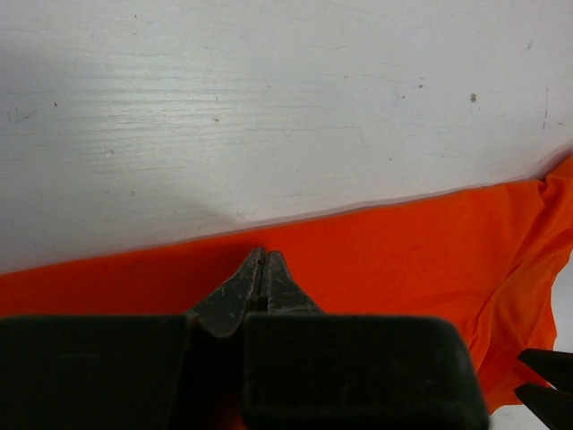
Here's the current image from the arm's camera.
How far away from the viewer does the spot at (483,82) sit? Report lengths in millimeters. About 233 mm from the camera.
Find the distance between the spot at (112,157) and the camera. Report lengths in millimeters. The depth is 123 mm.
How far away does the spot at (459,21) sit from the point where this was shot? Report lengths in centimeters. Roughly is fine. It's about 21 cm away.
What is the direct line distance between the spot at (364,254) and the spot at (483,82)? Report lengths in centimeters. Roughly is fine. It's about 14 cm.
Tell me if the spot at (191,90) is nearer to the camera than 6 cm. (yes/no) no
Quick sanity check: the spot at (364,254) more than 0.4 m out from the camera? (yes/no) no
